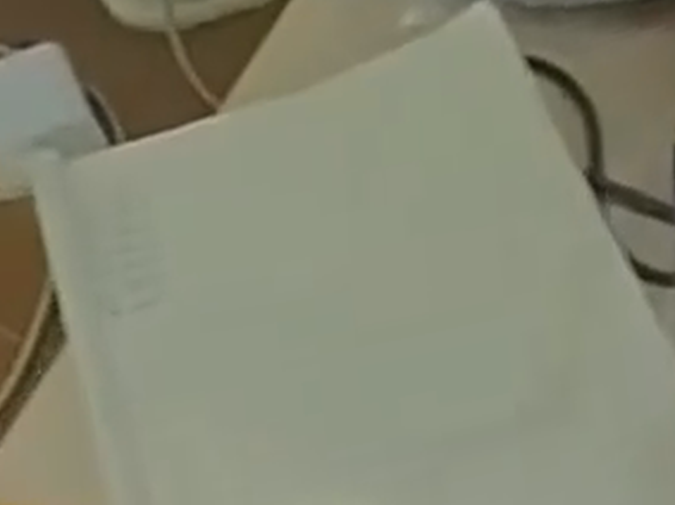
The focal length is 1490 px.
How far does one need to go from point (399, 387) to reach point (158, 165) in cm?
13.5

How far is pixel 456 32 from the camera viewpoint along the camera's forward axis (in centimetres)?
59.4

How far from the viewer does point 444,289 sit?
1.770 feet

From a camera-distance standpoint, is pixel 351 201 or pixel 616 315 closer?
pixel 616 315

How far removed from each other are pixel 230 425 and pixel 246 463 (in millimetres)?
18

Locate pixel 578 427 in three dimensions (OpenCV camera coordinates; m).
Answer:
(0.079, 0.058, 0.488)

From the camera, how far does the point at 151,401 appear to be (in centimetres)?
53.0

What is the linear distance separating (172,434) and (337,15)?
0.709ft

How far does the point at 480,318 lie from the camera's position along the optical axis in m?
0.530

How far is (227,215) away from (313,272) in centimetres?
4.2

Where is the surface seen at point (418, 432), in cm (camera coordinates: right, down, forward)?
(2.8, 6.2, 51.0)

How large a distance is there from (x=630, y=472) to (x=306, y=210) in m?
0.169

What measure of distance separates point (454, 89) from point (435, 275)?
78 millimetres

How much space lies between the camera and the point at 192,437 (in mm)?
521

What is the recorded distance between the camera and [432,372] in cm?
52.3

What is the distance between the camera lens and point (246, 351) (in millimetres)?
545

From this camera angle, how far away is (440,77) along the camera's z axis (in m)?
0.581

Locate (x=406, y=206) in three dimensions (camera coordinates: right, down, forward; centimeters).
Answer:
(2.6, -1.7, 55.9)

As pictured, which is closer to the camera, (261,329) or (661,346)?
(661,346)

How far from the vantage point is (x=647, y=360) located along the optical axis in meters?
0.491
